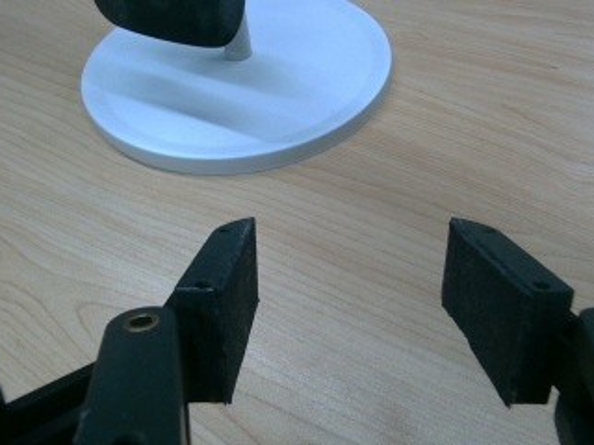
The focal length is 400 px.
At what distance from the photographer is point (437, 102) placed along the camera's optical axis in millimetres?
251

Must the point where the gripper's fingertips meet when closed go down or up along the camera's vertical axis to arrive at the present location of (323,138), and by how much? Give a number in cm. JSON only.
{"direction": "up", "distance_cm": 5.4}

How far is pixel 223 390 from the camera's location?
3.01 inches

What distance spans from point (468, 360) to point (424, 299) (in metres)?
0.030

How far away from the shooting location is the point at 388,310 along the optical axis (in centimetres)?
17.2

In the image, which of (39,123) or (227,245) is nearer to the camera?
(227,245)

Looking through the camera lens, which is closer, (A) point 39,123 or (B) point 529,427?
(B) point 529,427

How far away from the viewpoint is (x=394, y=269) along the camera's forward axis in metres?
0.183

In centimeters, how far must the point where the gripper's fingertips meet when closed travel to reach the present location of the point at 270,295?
7.7

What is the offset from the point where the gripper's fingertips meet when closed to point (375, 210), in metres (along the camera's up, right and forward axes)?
(0.013, 0.026, 0.092)

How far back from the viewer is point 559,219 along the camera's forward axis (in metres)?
0.193

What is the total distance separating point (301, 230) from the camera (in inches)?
7.86

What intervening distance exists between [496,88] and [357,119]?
10.1cm

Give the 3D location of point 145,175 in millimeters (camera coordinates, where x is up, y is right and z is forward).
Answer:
(27, -84, 230)

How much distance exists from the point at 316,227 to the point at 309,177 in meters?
0.034

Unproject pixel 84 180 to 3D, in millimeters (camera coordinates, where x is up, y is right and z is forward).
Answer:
(23, -118, 231)

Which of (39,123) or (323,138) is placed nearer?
(323,138)

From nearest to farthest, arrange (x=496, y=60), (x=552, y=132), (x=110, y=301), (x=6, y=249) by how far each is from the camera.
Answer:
(x=110, y=301) → (x=6, y=249) → (x=552, y=132) → (x=496, y=60)

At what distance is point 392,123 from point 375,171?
0.139 feet

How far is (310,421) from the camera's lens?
148 mm

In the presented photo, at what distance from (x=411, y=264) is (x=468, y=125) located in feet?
0.350

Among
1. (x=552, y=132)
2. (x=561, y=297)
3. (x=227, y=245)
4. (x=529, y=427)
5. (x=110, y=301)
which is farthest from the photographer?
(x=552, y=132)

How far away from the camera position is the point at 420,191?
209mm

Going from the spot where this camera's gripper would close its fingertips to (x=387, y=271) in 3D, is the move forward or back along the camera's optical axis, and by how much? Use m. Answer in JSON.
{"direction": "forward", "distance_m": 0.071}

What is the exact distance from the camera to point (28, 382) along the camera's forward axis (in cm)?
16.5

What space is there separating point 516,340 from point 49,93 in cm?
31.7

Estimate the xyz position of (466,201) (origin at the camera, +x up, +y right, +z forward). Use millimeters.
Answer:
(11, 88, 203)
